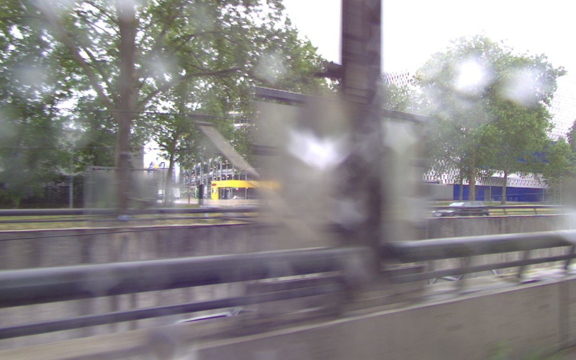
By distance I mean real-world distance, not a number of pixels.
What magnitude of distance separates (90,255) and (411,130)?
44905mm

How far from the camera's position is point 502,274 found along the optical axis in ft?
56.6

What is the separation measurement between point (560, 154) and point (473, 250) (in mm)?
60069

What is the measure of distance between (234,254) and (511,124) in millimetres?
44345

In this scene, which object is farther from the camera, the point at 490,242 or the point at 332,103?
the point at 332,103

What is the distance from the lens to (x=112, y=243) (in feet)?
29.3

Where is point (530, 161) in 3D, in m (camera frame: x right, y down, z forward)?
(39.07, -2.92, 68.72)

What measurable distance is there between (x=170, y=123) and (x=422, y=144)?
2921 centimetres

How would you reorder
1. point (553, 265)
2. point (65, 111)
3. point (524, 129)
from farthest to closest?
1. point (524, 129)
2. point (65, 111)
3. point (553, 265)

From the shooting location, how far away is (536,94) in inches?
1835

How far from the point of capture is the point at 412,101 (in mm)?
54769

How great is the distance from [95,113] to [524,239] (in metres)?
30.1

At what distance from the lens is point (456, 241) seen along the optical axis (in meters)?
15.6

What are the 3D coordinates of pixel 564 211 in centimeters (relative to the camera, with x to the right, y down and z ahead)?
(1305, 145, 2019)

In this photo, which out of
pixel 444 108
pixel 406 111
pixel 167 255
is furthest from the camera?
pixel 444 108

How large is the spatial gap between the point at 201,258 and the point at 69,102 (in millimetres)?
32217

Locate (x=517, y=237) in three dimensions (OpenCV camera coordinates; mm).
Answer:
(9678, 2331, 17923)

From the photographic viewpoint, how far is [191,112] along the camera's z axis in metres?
33.4

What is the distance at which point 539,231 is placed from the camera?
1896 cm

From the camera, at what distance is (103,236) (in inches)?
349

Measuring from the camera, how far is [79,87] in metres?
38.0

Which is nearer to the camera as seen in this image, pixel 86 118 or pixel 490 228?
pixel 490 228

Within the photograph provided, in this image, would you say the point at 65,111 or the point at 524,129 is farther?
the point at 524,129
